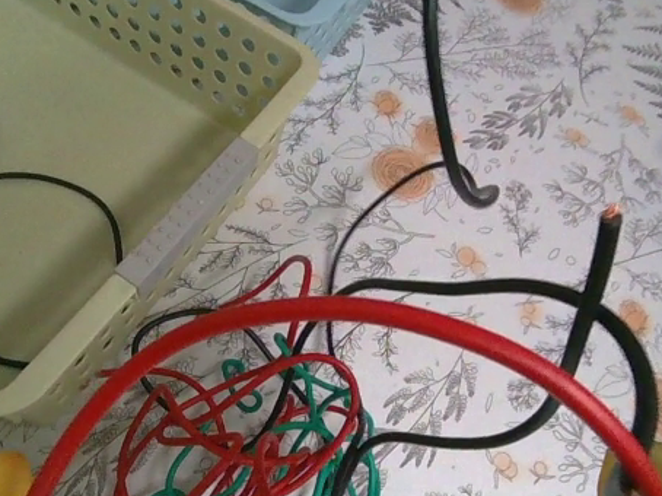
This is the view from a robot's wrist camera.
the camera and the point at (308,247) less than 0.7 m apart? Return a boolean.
true

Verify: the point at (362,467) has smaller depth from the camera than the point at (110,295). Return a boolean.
false

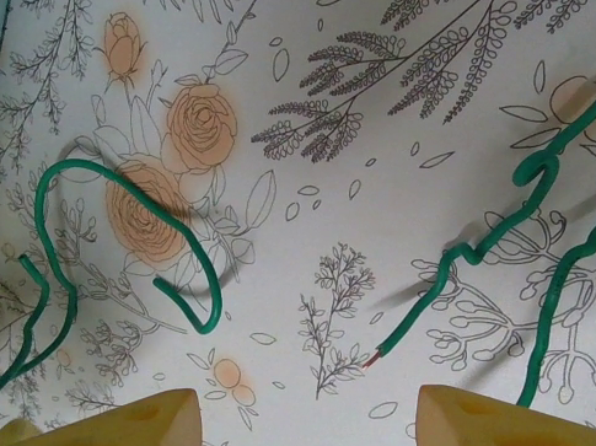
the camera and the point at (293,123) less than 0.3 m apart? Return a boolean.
true

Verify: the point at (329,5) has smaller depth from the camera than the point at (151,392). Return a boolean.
true

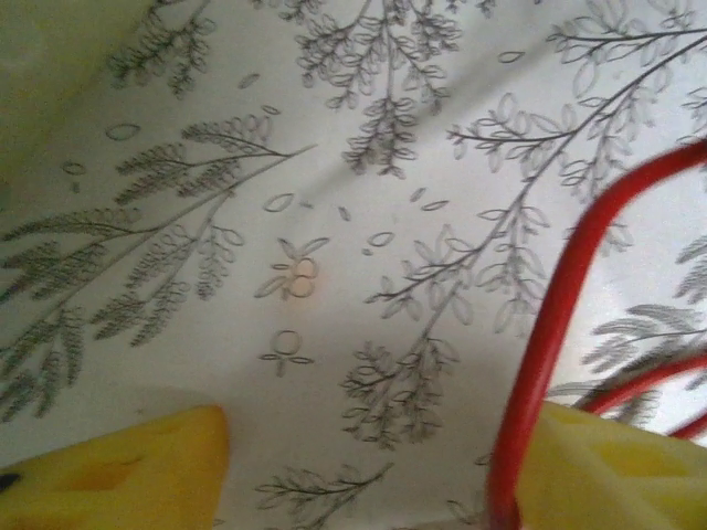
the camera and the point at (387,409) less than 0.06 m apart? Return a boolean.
false

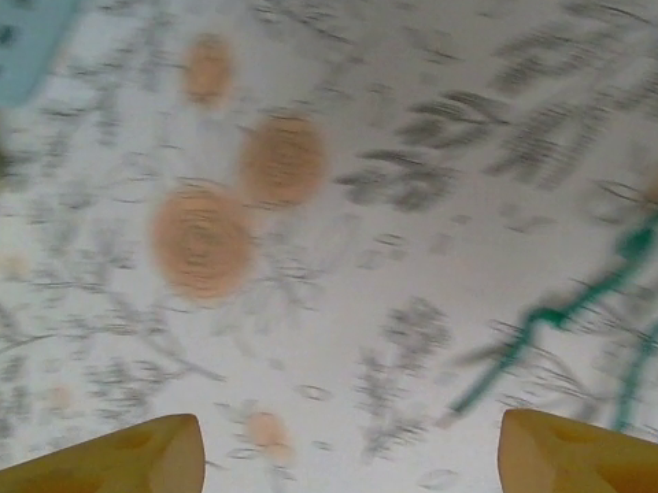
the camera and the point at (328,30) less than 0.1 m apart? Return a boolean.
false

